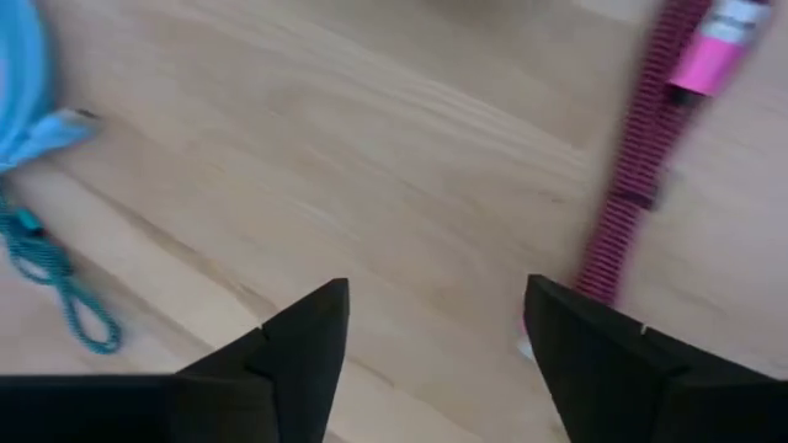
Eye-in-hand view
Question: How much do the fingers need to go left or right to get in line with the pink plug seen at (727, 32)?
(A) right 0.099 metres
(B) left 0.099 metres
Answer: A

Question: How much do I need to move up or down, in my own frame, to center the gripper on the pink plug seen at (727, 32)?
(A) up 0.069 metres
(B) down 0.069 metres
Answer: A

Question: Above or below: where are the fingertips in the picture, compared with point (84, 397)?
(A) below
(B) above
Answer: B

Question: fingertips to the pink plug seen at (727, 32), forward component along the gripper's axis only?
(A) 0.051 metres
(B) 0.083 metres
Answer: A

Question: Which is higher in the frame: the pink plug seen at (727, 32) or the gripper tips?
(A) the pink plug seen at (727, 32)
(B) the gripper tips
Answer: A

